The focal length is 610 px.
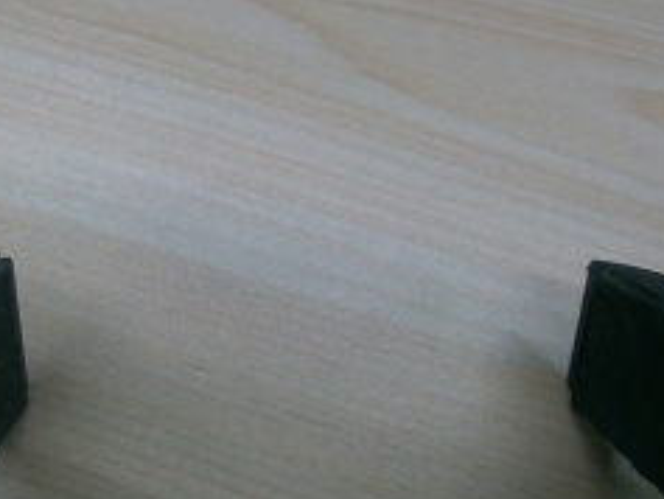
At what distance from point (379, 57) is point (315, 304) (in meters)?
0.062

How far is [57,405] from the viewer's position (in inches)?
3.72

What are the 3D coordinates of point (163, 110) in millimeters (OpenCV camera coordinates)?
(-36, -29, 125)

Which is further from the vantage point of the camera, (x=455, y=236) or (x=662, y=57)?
(x=662, y=57)

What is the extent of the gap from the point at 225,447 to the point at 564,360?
59 millimetres

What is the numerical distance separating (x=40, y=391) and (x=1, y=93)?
0.067 metres

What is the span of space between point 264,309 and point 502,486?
0.154 feet

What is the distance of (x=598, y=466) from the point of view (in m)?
0.103

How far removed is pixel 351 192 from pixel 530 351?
0.043 meters

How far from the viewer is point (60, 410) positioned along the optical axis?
94 millimetres

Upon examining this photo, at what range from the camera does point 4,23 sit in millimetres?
131

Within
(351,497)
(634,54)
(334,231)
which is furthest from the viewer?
(634,54)

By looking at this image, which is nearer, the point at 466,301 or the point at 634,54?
the point at 466,301

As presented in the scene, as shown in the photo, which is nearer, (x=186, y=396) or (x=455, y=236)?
(x=186, y=396)

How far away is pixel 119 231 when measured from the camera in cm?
11.0

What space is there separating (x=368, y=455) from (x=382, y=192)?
0.050m

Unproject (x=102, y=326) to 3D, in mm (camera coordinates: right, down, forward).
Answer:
(-40, 13, 102)

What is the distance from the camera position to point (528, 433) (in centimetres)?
10.4

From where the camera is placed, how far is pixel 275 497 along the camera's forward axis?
0.306ft

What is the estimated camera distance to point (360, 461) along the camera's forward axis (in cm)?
9.8

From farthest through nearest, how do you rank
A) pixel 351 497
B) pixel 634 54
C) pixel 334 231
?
pixel 634 54 > pixel 334 231 > pixel 351 497

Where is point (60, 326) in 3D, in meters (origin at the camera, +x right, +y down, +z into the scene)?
(-0.047, 0.013, 0.101)

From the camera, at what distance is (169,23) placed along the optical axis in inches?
5.37
